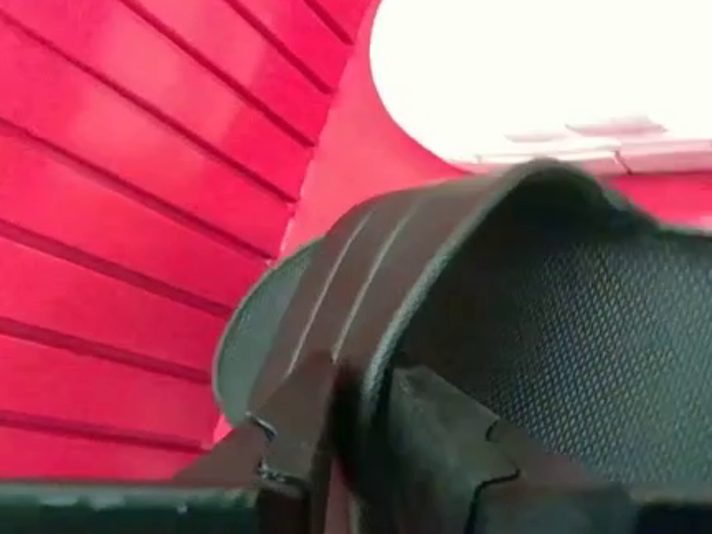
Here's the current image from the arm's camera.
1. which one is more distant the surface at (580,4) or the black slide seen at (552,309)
The surface at (580,4).
